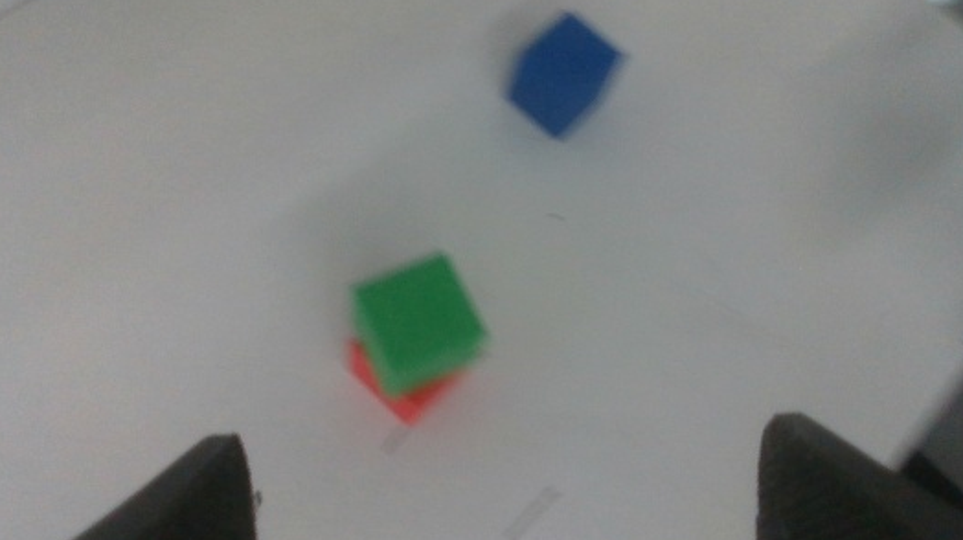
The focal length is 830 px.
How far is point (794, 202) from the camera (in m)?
0.578
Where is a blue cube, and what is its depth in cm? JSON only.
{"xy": [566, 63], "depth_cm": 53.7}
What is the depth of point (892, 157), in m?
0.605
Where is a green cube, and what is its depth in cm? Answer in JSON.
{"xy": [416, 320], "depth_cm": 39.3}
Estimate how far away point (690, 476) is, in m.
0.490
